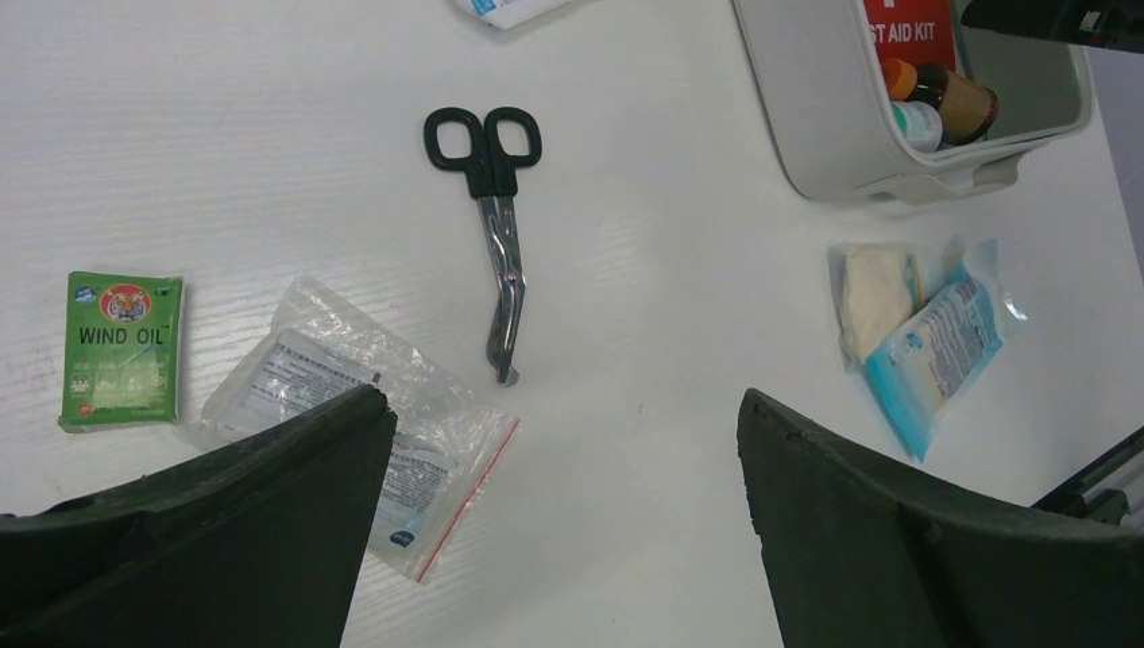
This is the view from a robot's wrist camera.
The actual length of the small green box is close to fifty-six millimetres.
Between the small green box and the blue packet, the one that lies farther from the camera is the blue packet.
